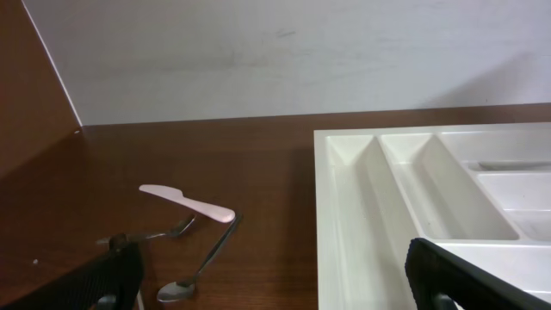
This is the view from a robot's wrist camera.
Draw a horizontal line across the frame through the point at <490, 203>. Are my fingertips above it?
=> no
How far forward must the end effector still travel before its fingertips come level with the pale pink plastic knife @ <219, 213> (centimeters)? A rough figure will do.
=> 22 cm
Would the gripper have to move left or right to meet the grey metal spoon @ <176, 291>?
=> left
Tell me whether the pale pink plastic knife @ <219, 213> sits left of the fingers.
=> yes
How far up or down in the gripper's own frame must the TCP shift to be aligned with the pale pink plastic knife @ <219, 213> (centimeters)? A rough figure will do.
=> 15 cm down
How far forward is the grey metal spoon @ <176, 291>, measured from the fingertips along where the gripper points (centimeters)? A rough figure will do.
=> 11 cm
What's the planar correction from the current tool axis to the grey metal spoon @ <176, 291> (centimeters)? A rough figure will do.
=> 9 cm left; 16 cm down
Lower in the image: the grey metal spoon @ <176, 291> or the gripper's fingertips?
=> the grey metal spoon @ <176, 291>
